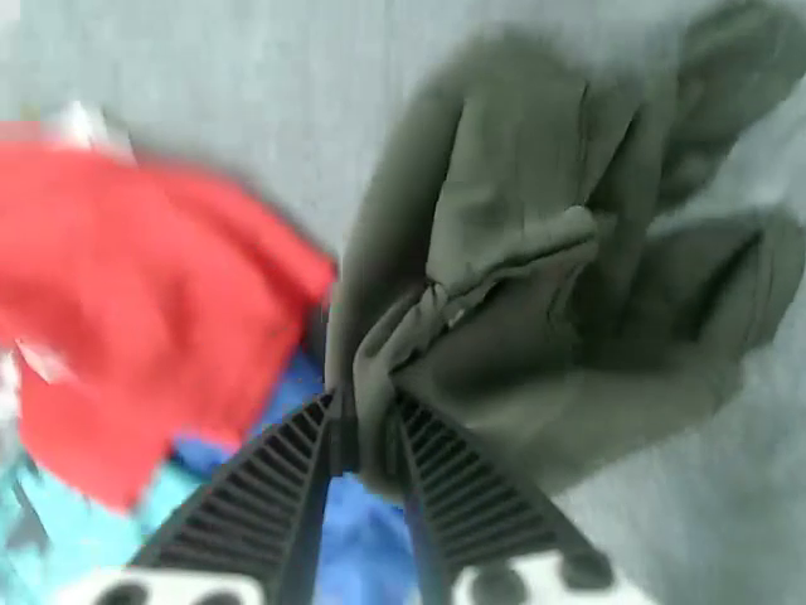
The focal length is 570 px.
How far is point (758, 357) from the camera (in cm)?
24.8
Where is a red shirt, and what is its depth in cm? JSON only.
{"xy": [139, 289], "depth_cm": 24.9}
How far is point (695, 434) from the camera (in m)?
0.256
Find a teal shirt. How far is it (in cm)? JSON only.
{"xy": [37, 531], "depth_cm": 26.1}
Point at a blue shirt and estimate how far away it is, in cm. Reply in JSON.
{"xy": [205, 455], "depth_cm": 24.2}
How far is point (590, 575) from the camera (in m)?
0.074
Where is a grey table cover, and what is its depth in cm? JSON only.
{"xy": [227, 90], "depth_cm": 30.6}
